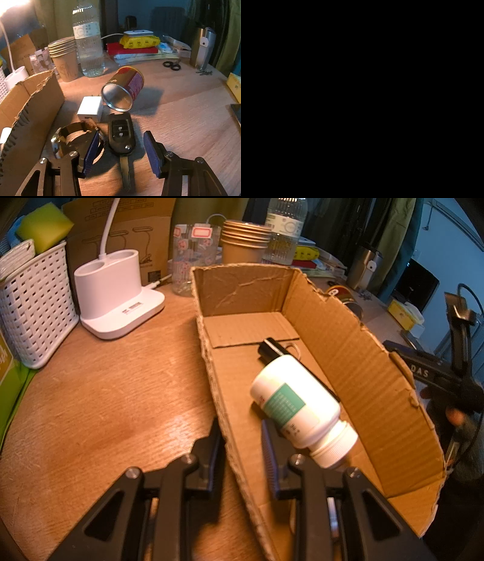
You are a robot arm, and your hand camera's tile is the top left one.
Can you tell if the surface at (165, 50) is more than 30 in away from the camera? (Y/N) N
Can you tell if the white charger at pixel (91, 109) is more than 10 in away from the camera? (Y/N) N
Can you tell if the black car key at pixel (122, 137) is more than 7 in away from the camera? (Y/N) N
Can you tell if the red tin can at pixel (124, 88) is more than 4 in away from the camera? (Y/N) Y
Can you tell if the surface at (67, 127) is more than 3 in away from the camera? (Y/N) Y
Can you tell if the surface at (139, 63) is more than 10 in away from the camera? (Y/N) Y
